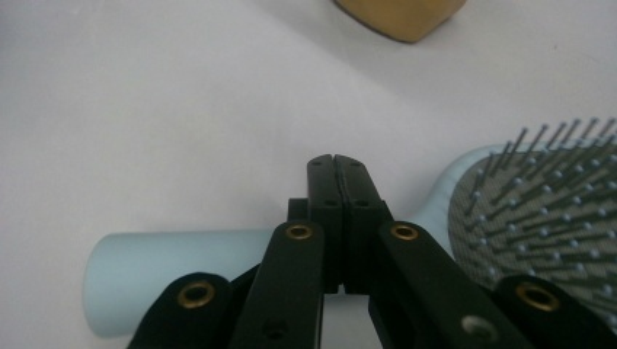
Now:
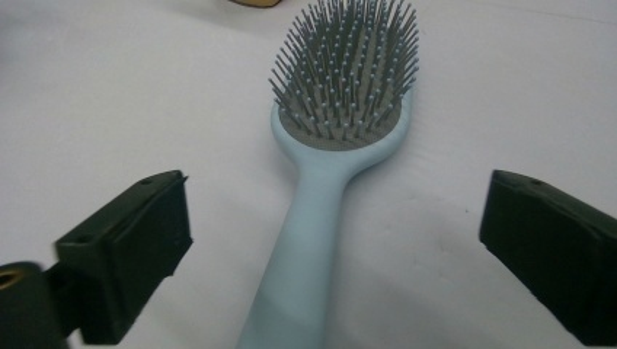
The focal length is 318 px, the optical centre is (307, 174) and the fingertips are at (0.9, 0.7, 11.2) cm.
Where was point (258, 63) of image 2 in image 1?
[400, 149]
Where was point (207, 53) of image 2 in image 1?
[321, 106]
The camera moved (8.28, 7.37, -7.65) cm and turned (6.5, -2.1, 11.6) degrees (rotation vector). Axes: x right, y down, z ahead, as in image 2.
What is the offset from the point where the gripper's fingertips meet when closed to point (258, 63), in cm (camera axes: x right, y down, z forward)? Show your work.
Same point in image 1: (400, 149)
Lens distortion: small
With the camera's turn undone = (400, 149) rotated by (-6.5, 2.1, -11.6) degrees = (409, 165)
Parallax in x = 409 − 258 = 151 px
Pixels from centre = 409 − 307 = 102 px
Depth = (focal length × move right − pixels from centre × move ahead) / parallax = (318 × 8.28 − 102 × (-7.65)) / 151 = (2633.04 − (-780.3)) / 151 = 3413.34 / 151 = 22.6 cm
Right of the camera = (x − centre x) × depth / focal length = (258 − 307) × 22.6 / 318 = -3.5 cm
Down from the camera = (y − centre y) × depth / focal length = (63 − 174) × 22.6 / 318 = -7.9 cm
Offset = (right, down, depth) − fingertips = (-3.5, -7.9, 22.6) − (0.9, 0.7, 11.2) = (-4.4, -8.6, 11.4) cm
If I closed now, would that point be between the fingertips? no
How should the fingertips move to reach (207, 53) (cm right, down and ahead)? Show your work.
Same point in image 1: (321, 106)
Lens distortion: small
With the camera's turn undone = (321, 106) rotated by (-6.5, 2.1, -11.6) degrees = (322, 140)
Parallax in x = 322 − 207 = 115 px
Pixels from centre = 322 − 307 = 15 px
Depth = (focal length × move right − pixels from centre × move ahead) / parallax = (318 × 8.28 − 15 × (-7.65)) / 115 = (2633.04 − (-114.75)) / 115 = 2747.79 / 115 = 23.9 cm
Right of the camera ≈ -7.6 cm
Down from the camera ≈ -9.2 cm
Offset = (right, down, depth) − fingertips = (-7.6, -9.2, 23.9) − (0.9, 0.7, 11.2) = (-8.5, -9.9, 12.7) cm
If I closed now, would that point be between the fingertips? no
